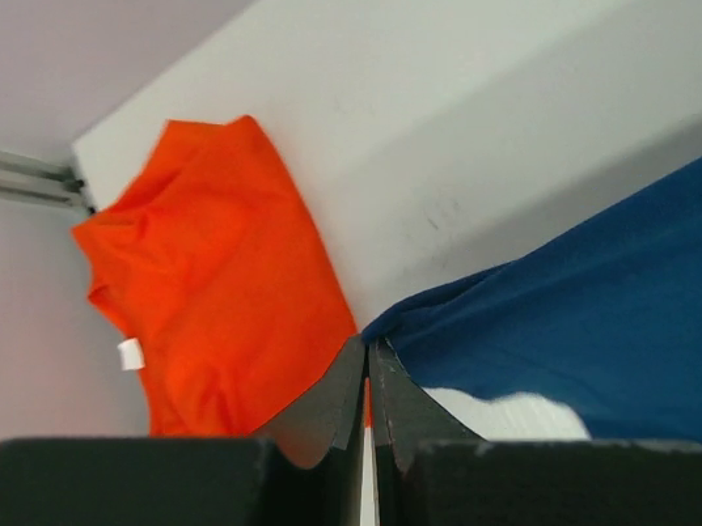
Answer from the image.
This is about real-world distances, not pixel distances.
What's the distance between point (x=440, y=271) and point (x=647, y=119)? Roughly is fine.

0.16 m

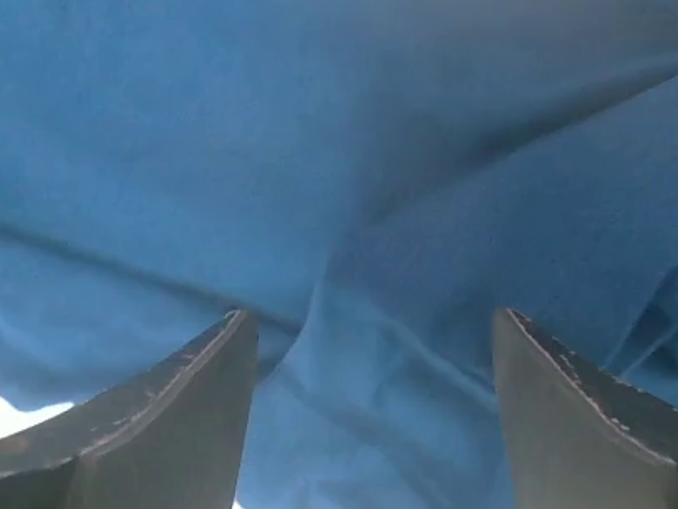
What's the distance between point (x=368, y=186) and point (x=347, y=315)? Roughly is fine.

0.04 m

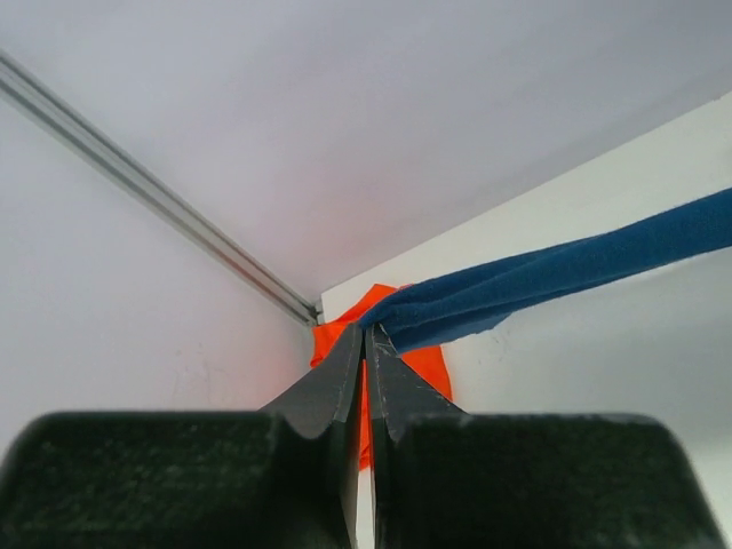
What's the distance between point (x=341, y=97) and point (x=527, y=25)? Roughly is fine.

0.24 m

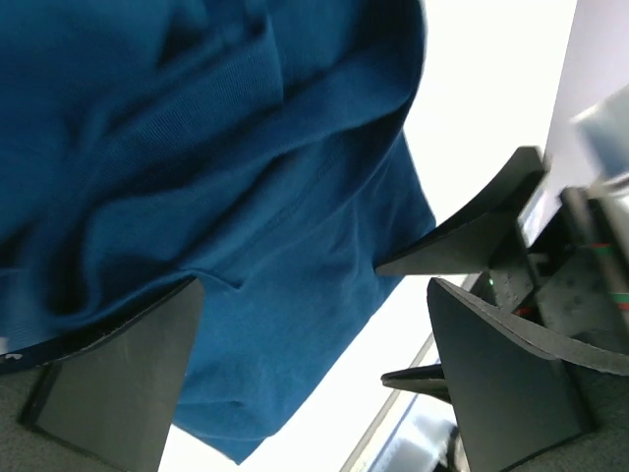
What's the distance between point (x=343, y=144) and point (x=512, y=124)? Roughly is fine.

0.37 m

